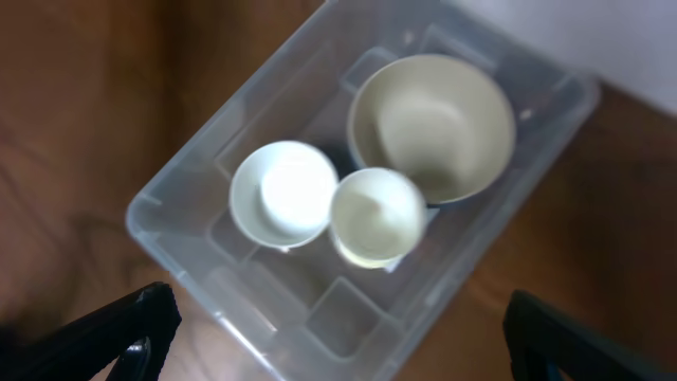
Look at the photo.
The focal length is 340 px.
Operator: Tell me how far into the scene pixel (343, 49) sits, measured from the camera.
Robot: about 44 cm
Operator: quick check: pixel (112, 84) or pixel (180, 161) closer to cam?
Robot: pixel (180, 161)
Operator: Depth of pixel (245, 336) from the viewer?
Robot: about 29 cm
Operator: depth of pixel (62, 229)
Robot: about 46 cm
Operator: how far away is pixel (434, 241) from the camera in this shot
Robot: about 42 cm
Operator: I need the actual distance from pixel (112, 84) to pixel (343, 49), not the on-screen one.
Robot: about 36 cm
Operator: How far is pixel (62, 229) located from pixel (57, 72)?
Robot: about 25 cm
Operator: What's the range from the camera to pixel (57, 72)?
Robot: about 53 cm
